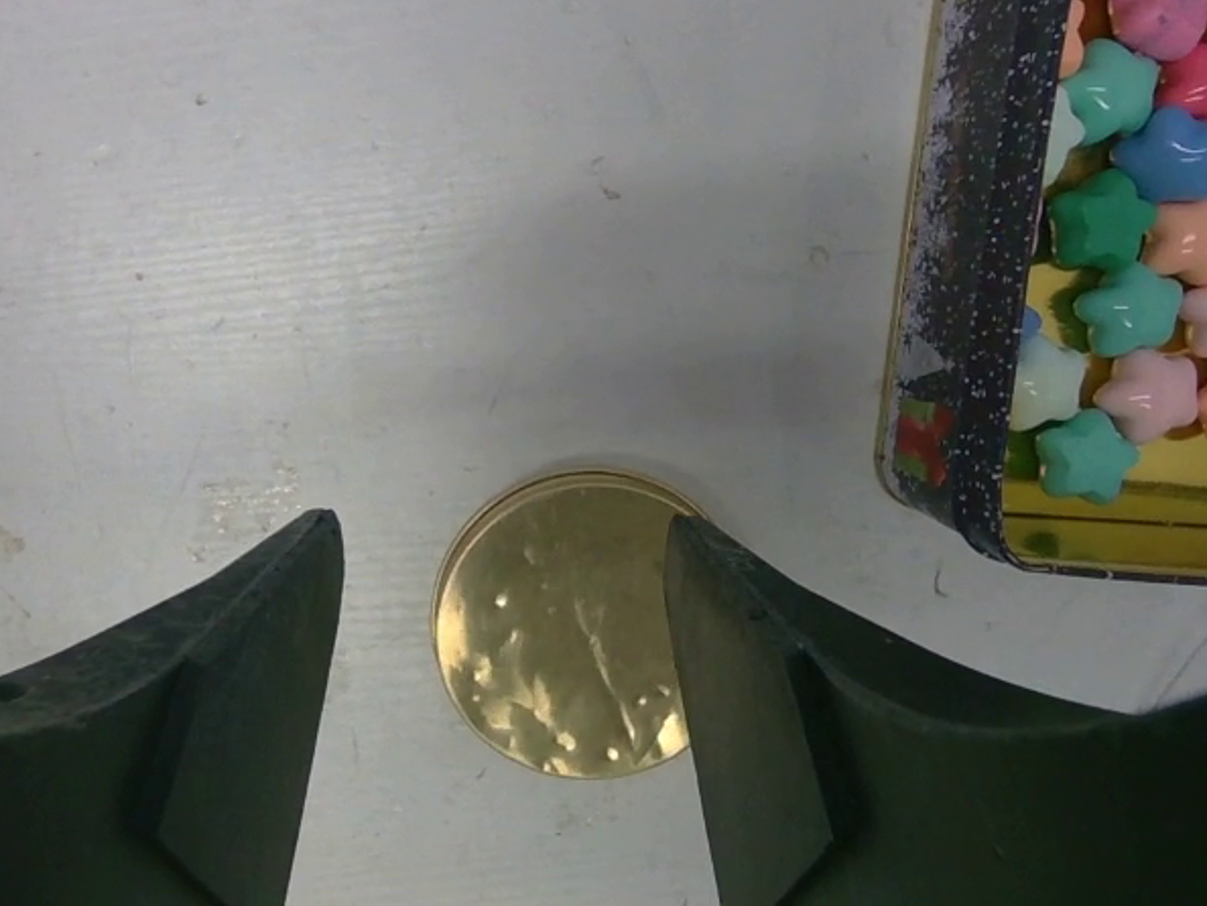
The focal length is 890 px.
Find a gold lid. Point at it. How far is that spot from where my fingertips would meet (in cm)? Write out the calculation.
Where the fingertips would meet: at (499, 525), depth ~ 14.9 cm
Gold lid: at (551, 616), depth ~ 22.8 cm
Ahead = object depth - fingertip depth = 22.8 - 14.9 = 7.9 cm
Right of the fingertips ~ 1.2 cm
Down from the fingertips ~ 3.3 cm
Straight-line distance = sqrt(ahead**2 + right**2 + down**2) = sqrt(7.9**2 + 1.2**2 + 3.3**2) = 8.6 cm
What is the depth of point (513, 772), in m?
0.247
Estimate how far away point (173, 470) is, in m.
0.231
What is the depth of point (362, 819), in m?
0.248
